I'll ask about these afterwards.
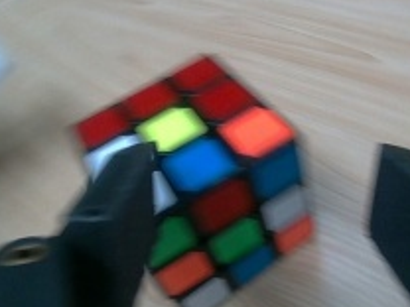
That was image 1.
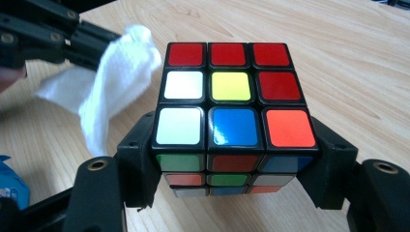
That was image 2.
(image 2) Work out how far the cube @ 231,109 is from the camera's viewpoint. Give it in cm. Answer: About 7.4 cm from the camera.
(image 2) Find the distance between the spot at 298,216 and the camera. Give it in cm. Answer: About 13.3 cm from the camera.
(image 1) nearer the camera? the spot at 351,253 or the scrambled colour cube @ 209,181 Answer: The scrambled colour cube @ 209,181 is closer.
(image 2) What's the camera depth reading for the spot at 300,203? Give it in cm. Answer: Depth: 13.7 cm.
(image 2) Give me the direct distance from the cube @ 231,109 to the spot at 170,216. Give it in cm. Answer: Best guess: 10.1 cm.
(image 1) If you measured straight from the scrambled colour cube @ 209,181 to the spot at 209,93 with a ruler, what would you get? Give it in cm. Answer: Looks like 2.8 cm.
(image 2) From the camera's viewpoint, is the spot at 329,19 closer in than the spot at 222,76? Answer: Nope.
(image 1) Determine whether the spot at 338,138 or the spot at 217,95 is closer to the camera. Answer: The spot at 217,95, by the look of it.
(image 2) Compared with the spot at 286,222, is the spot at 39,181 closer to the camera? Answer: Nope.
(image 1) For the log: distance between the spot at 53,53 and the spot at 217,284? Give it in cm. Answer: approx 22.7 cm
